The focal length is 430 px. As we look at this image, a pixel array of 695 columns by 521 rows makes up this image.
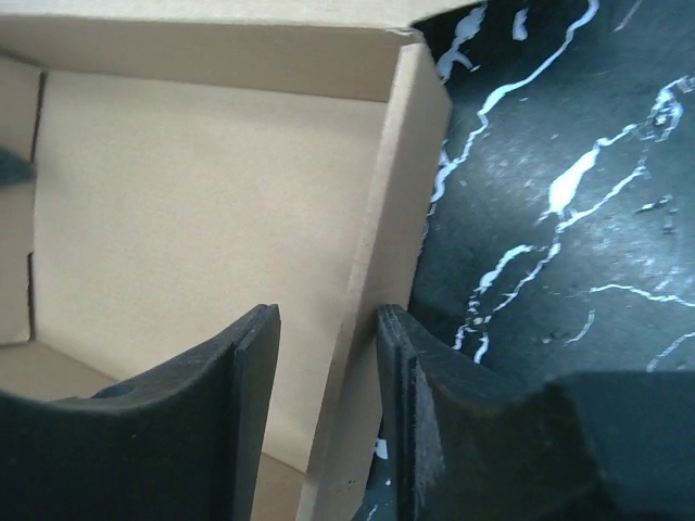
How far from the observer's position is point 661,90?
0.489 ft

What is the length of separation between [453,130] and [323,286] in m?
0.089

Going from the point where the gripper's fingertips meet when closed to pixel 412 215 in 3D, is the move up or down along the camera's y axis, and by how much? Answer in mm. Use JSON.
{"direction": "up", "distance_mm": 35}

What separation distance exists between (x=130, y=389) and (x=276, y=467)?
0.156 meters

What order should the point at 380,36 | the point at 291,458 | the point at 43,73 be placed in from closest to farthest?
the point at 380,36
the point at 291,458
the point at 43,73

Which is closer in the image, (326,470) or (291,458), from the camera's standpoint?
(326,470)

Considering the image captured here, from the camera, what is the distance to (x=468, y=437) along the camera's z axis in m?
0.059

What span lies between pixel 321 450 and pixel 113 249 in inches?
7.46

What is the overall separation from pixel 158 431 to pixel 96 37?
197 mm

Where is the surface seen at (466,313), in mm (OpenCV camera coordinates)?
(50, 21, 180)

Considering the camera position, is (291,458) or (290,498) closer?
(290,498)

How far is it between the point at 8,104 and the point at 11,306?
0.418ft

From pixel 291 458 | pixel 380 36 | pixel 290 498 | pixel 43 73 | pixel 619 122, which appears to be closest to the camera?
pixel 380 36

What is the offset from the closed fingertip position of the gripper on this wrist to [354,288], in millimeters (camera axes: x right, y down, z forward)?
(10, -10, -19)

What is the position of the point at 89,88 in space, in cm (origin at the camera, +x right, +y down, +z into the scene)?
(-15.4, -10.5, 25.1)

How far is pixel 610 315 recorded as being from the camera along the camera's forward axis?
0.524 feet

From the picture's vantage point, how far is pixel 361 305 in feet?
0.431

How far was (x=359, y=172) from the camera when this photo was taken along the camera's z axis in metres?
0.189

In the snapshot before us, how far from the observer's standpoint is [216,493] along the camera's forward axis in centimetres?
9.0

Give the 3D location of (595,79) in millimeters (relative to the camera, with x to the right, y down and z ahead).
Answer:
(92, -68, 156)

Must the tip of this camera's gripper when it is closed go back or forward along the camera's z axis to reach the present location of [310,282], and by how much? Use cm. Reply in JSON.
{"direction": "forward", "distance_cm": 5.4}

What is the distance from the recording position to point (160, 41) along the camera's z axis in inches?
6.82

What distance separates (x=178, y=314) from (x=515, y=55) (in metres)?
0.206

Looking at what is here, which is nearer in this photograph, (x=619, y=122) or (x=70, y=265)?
(x=619, y=122)

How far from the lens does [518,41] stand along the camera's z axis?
16.5 centimetres

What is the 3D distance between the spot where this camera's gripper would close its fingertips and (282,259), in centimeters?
6.6

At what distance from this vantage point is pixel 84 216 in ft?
0.856
